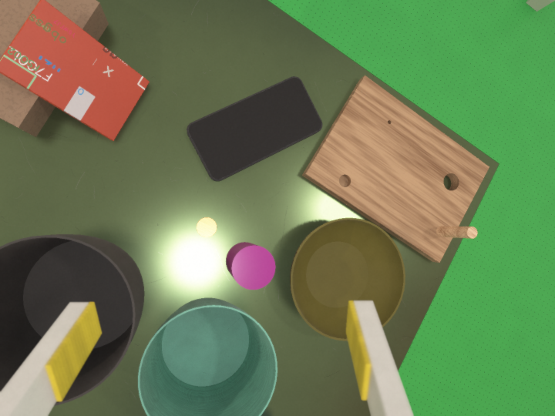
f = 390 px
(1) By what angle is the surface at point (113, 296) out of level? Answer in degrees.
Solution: 0 degrees
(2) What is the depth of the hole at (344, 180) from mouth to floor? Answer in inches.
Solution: 0.3 inches
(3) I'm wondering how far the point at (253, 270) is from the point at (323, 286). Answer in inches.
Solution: 4.4 inches
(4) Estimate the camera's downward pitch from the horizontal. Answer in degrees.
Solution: 77 degrees
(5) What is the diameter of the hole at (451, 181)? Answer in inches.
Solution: 0.8 inches
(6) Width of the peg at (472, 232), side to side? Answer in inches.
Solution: 0.5 inches
